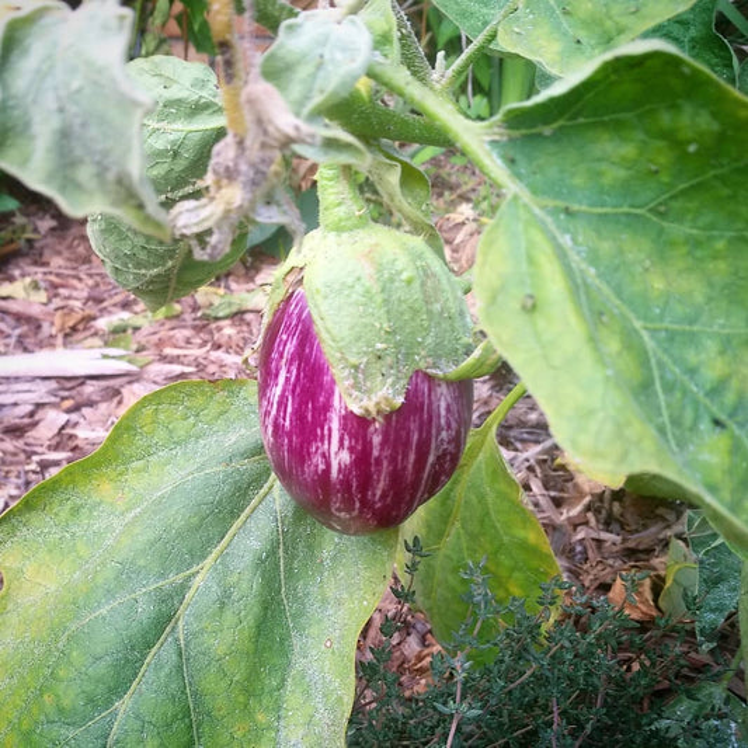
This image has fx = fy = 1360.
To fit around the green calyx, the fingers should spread 6 centimeters.
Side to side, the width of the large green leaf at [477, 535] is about 7 centimeters.
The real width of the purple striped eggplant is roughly 7 centimeters.
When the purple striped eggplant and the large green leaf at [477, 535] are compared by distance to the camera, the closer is the purple striped eggplant.
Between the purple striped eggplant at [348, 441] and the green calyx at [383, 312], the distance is 4 centimeters.
